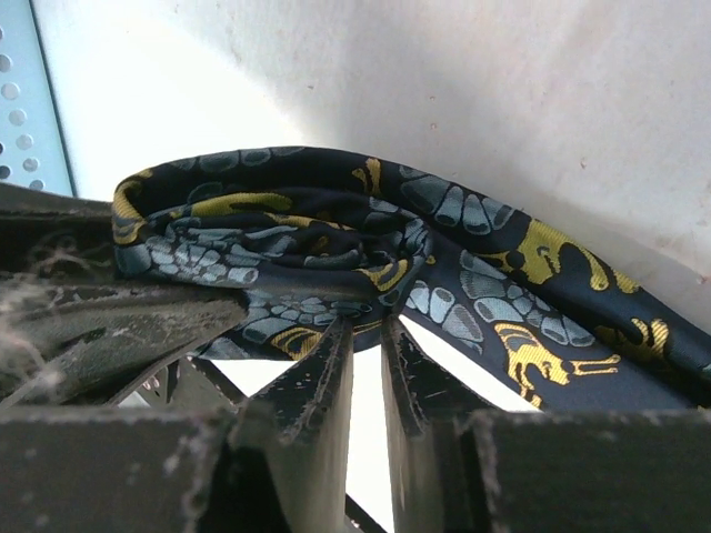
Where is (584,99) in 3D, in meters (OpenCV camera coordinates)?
(0.059, -0.043, 0.120)

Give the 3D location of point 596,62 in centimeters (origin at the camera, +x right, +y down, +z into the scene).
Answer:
(5.9, -5.0, 11.5)

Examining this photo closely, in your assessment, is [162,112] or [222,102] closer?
[222,102]

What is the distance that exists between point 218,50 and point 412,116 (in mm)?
90

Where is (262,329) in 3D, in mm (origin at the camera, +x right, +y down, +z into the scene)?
(-27, 18, 141)

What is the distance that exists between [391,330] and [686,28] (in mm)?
98

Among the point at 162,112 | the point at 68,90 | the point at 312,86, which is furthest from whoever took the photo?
the point at 68,90

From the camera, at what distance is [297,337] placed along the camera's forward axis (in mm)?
142

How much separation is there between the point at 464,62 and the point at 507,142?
0.084 feet

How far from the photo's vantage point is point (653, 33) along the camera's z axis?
10.6 centimetres

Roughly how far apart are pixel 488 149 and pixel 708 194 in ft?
0.187

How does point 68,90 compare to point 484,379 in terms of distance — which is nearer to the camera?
point 484,379

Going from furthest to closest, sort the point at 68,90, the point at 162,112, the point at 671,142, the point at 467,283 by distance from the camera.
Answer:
1. the point at 68,90
2. the point at 162,112
3. the point at 467,283
4. the point at 671,142

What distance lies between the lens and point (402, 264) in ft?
0.448

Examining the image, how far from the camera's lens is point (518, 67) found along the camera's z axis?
12.6cm

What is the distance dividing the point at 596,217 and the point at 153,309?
0.119 meters

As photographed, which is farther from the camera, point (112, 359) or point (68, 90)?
point (68, 90)

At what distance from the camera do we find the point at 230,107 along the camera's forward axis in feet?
0.658

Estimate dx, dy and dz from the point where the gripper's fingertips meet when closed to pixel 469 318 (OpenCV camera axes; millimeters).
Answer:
(33, -2, 0)

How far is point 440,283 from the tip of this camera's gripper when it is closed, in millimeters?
27

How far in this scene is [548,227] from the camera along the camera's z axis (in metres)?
0.136

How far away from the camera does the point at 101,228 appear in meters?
0.124

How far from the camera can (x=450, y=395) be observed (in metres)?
0.083

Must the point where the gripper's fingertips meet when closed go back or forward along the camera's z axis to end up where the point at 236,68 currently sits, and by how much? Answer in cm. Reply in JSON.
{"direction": "forward", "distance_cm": 4.0}

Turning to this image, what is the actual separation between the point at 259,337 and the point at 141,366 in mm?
32

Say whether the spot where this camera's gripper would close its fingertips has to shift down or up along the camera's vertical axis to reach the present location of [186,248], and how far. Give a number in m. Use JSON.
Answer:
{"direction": "up", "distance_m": 0.022}

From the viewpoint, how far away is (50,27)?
0.256m
